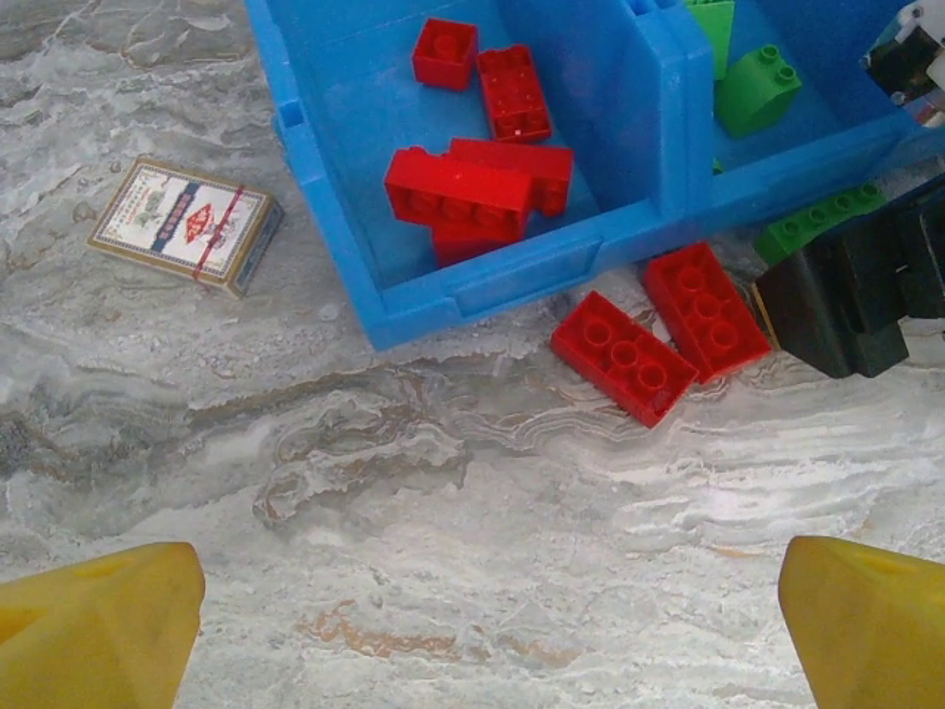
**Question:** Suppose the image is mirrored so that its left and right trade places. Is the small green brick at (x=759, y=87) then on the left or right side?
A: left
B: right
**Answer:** A

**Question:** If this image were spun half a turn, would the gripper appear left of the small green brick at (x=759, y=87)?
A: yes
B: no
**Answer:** B

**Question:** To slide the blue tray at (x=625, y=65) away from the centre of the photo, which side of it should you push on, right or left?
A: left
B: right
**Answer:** A

